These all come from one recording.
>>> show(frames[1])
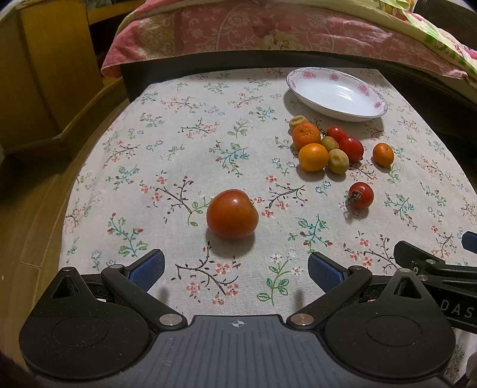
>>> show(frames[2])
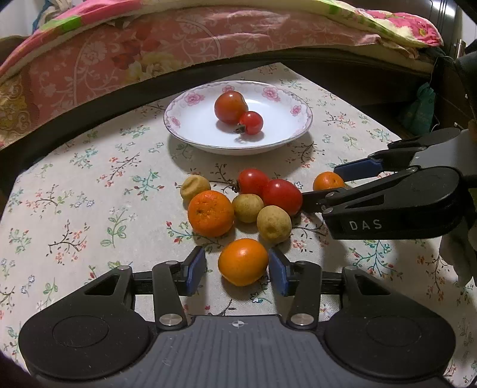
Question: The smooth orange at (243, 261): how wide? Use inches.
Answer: Approx. 1.3 inches.

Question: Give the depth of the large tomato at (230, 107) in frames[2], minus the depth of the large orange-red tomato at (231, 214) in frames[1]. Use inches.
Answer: 3.1 inches.

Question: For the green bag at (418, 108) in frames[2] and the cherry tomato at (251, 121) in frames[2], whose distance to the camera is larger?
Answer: The green bag.

